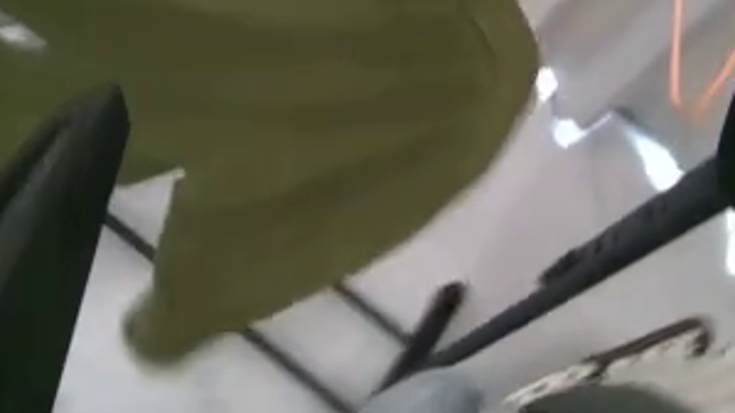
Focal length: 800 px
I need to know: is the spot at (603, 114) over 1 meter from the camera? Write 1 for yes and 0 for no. 1
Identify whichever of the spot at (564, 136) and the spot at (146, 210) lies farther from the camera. The spot at (564, 136) lies farther out.
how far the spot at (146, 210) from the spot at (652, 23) Roughly 0.8 meters.
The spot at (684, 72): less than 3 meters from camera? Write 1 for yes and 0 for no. 1
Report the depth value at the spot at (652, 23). The spot at (652, 23) sits about 1.3 meters away.
